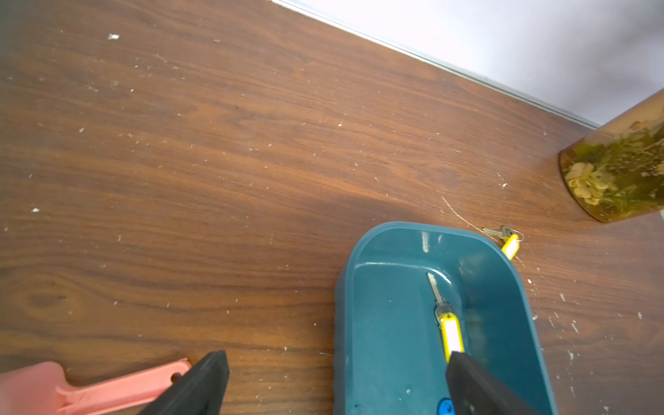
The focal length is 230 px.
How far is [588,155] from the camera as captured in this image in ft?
1.260

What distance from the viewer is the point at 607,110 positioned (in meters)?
0.502

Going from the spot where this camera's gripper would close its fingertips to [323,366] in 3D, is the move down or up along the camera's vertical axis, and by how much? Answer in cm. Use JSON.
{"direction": "down", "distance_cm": 6.3}

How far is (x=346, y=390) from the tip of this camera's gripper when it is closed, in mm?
57

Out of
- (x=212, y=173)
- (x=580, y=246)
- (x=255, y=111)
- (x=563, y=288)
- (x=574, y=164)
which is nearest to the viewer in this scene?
(x=212, y=173)

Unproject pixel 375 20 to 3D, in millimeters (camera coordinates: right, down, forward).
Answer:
(72, -308, 382)

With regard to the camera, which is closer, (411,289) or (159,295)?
(159,295)

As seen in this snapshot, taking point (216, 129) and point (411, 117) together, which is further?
point (411, 117)

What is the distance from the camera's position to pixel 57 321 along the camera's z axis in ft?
0.507

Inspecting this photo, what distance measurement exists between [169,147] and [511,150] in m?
0.480

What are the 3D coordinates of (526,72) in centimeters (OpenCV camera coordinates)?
(36.7, -26.4, 43.9)

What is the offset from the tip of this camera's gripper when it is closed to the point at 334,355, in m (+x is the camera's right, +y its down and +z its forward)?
(0.002, 0.052, 0.093)

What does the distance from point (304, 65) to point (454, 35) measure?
11.22 inches

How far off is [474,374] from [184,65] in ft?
1.109

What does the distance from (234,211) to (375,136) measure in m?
0.194

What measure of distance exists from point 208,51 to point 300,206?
0.203 meters

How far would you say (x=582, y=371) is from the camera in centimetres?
28.0

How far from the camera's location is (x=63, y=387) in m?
0.141

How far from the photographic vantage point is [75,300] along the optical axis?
0.161 metres

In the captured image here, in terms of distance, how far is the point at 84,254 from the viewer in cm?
17.1

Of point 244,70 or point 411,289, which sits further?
point 244,70

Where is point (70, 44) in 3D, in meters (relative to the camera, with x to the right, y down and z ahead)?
(-0.249, -0.158, 0.222)

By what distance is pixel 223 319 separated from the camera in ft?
0.602

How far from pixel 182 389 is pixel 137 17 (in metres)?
0.355

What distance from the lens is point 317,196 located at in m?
0.246

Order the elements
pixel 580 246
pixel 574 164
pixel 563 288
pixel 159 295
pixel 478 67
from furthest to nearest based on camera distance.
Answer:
pixel 478 67, pixel 574 164, pixel 580 246, pixel 563 288, pixel 159 295

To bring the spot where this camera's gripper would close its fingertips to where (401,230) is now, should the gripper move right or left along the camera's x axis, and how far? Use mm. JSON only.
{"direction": "right", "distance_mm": 54}
